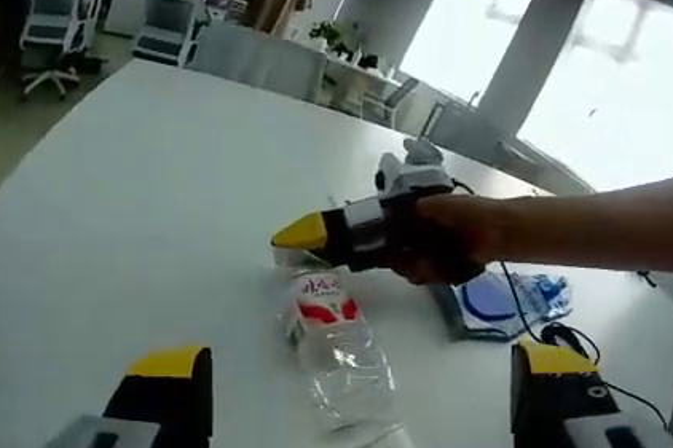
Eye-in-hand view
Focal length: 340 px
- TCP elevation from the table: 13.4cm
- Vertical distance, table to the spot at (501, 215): 15.0cm
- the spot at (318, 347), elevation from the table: 3.8cm
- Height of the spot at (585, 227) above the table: 18.7cm
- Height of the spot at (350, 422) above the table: 0.0cm
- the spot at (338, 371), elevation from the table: 3.4cm
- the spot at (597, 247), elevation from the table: 17.9cm
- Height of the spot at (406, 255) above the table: 7.5cm
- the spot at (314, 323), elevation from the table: 4.8cm
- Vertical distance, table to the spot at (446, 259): 9.0cm
